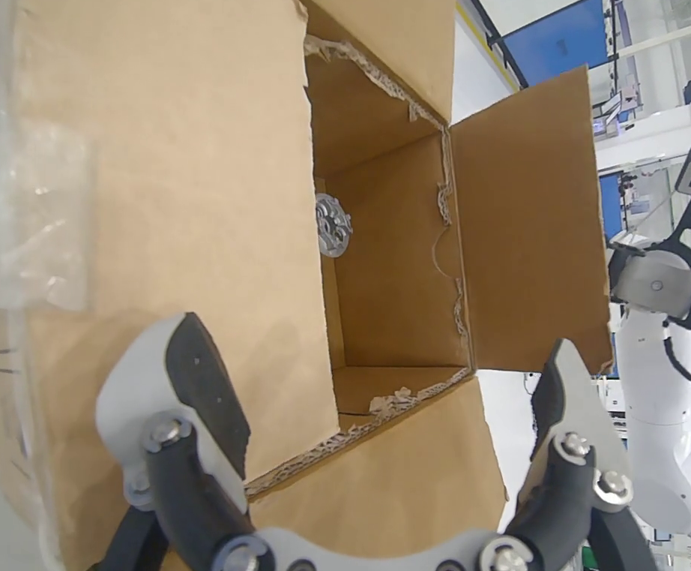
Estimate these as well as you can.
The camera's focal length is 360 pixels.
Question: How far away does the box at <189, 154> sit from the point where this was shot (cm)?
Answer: 13.5 cm.

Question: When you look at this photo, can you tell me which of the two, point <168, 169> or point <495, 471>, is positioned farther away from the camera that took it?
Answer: Point <495, 471>.

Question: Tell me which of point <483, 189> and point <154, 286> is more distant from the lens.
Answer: Point <483, 189>.

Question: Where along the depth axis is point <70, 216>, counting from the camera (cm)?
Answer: 10.3 cm.

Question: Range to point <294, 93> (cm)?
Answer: 18.4 cm.

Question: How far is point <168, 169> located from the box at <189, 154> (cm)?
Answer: 1.1 cm.

